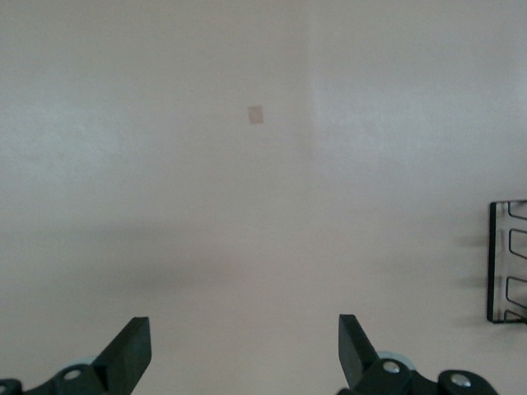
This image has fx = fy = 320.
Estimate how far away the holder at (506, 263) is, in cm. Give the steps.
Actual size ≈ 22.6 cm
Opposite edges: (506, 201), (506, 323)
Size in pixels = 323 − 201 = 122 px
Depth = focal length × actual size ÷ size in pixels = 320 × 22.6 ÷ 122 = 59.3 cm
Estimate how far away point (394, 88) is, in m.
0.537
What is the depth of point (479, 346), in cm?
58.6
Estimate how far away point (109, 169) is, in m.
0.539
